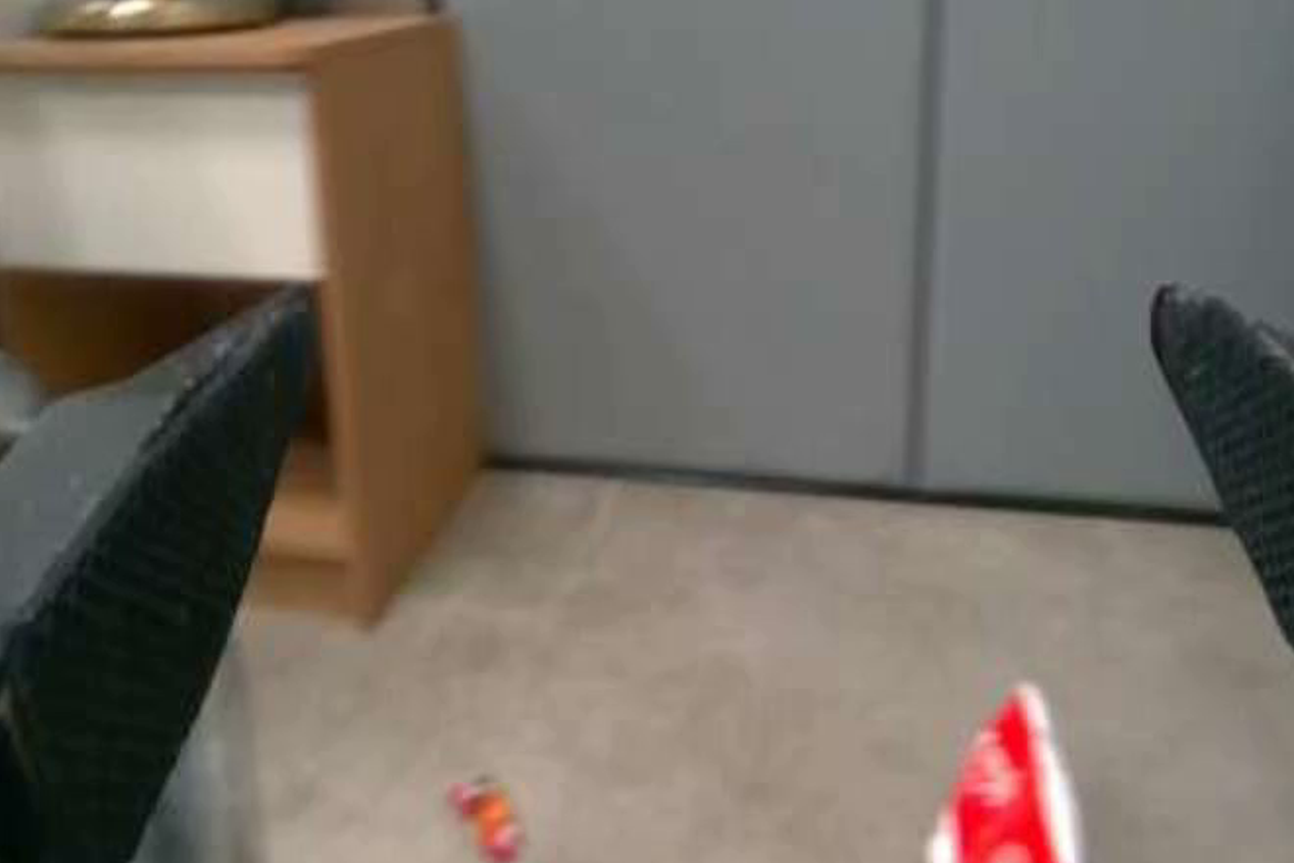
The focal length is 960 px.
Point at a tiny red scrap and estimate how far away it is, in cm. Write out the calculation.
Location: (485, 820)
Edges: (470, 782), (514, 861)
Size in pixels = √((514 − 470)² + (861 − 782)²) = 90 px
Physical size ≈ 7.2 cm
Distance = focal length × physical size ÷ size in pixels = 960 × 7.2 ÷ 90 = 76.8 cm
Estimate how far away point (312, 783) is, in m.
0.81
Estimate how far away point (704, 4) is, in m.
1.09
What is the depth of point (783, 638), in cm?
96.9
